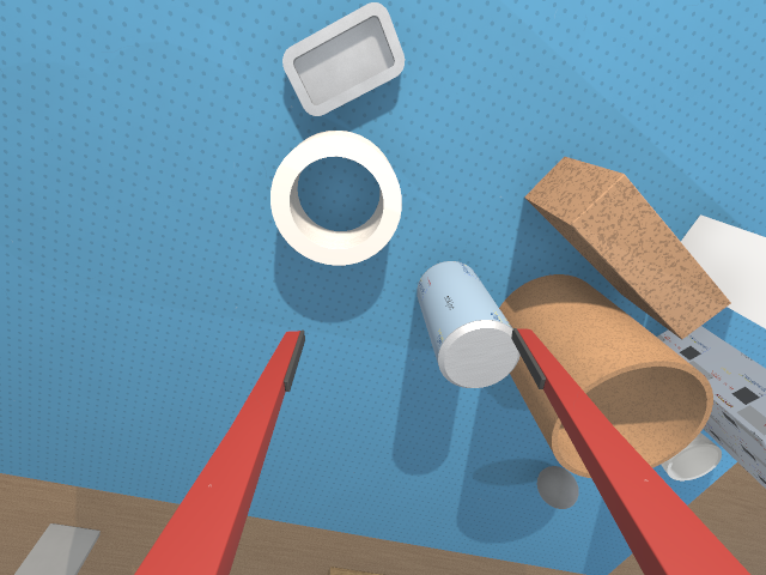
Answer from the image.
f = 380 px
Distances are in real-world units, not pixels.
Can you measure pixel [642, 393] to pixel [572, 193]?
About 20.8cm.
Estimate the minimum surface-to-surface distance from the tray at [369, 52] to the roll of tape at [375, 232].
About 1.3cm.
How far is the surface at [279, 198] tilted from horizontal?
About 0°.
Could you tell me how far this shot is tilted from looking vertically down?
About 27°.
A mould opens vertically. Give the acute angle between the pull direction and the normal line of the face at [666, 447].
About 89°.
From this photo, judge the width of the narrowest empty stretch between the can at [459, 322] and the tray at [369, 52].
About 17.0cm.
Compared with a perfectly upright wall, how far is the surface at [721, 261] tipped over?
About 0°.
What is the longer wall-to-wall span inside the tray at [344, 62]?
About 7.2cm.
